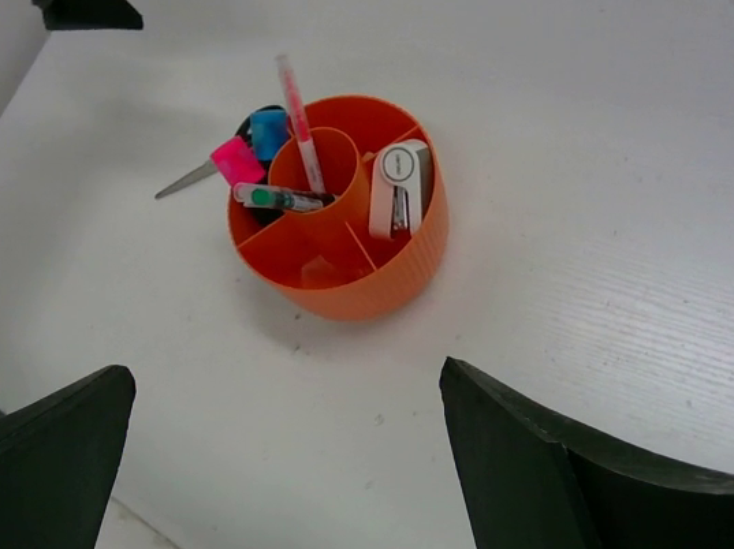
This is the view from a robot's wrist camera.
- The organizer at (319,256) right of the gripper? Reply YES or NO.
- YES
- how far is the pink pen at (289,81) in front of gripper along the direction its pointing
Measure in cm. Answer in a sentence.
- The fingertips would draw level with the pink pen at (289,81) after a forward move of 23.4 cm.
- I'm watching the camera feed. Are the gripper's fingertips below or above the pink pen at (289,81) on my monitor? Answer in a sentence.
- In the camera image, the gripper's fingertips are below the pink pen at (289,81).
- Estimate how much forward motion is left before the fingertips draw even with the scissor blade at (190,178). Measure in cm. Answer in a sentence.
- For the fingertips to be even with the scissor blade at (190,178), the arm must advance 36.2 cm.
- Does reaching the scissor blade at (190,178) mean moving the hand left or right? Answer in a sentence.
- Horizontally, the scissor blade at (190,178) is offset from the gripper to the left.
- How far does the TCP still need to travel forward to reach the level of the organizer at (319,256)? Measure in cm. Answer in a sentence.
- The axial distance from the jaws to the organizer at (319,256) is 19.8 cm.
